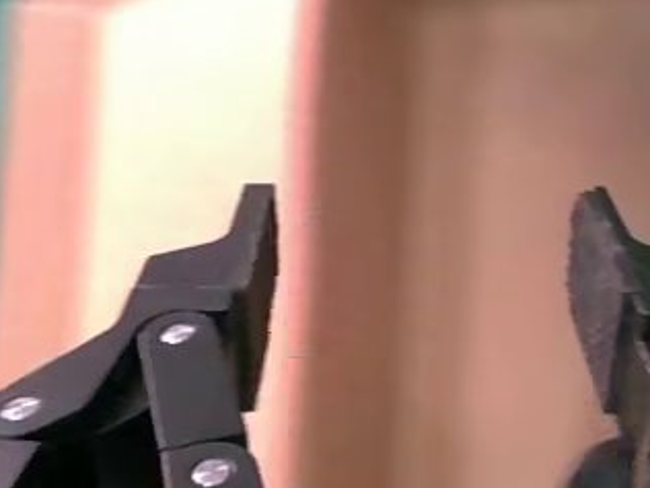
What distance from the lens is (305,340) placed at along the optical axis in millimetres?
283

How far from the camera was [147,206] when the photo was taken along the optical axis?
0.385 meters

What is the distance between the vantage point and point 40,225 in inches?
16.02

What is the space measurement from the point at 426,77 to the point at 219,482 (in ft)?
0.767

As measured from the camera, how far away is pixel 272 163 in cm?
34.2

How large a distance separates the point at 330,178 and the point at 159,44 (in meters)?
0.139

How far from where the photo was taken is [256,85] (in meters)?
0.349

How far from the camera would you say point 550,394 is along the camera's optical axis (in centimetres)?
28.0

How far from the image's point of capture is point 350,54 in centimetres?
29.0

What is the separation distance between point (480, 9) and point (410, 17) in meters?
0.025

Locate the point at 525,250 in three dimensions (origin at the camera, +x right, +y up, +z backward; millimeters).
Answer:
(65, -2, -286)

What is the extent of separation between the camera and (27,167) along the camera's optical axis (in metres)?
0.406

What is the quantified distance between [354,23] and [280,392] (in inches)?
4.76

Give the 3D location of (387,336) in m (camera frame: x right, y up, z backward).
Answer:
(0.022, -0.031, -0.306)

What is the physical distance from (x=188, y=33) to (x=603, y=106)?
0.181 metres

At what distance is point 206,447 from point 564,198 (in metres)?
0.204

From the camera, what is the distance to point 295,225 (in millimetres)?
281

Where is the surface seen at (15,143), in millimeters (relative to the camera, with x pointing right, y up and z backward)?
(-137, 45, -405)
